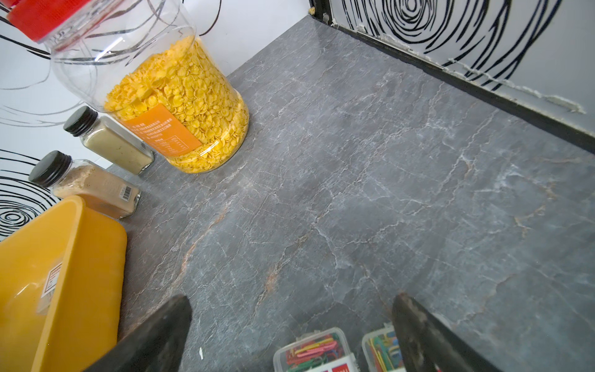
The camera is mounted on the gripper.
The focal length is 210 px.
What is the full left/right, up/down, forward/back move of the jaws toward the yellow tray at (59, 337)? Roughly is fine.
19cm to the left, then 9cm down, then 4cm forward.
